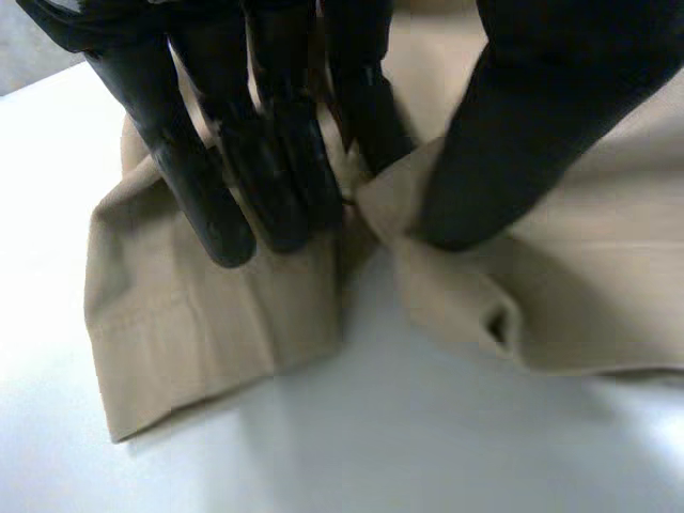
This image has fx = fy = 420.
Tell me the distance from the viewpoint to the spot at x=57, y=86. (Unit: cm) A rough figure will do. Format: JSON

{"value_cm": 60}

